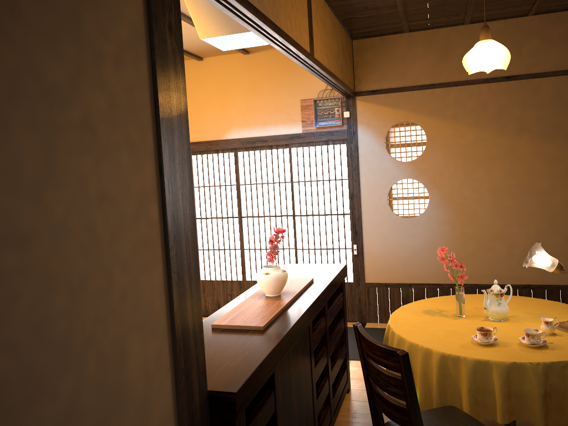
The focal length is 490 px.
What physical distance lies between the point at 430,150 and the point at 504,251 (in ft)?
4.09

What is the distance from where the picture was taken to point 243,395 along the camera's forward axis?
1734 millimetres

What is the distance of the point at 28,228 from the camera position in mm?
1001

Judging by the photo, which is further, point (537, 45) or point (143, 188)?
point (537, 45)

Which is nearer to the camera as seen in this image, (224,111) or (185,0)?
(185,0)

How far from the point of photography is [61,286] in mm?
1081

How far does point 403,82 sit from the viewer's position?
507cm

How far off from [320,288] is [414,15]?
2836 mm

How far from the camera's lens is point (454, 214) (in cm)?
502

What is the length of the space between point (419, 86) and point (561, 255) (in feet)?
7.06

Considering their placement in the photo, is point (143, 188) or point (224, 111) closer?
point (143, 188)

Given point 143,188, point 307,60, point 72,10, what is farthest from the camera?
point 307,60

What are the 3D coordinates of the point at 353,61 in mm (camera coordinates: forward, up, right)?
(5193, 1452, 729)

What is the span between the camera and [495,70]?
15.8ft

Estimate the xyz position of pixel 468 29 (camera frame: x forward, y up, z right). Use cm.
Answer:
(485, 167, 182)

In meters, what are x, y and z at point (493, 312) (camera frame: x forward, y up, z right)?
(3.05, -0.70, 1.30)

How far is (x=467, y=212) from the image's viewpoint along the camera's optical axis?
16.3 feet

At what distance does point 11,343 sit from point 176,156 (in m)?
0.76

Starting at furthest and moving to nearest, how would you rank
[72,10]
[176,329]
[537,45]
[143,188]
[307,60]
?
[537,45]
[307,60]
[176,329]
[143,188]
[72,10]

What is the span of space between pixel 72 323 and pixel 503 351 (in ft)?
7.40

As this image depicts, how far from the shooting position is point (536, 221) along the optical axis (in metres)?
4.80

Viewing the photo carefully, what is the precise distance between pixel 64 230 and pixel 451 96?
4.55 metres

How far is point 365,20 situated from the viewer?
4.56m
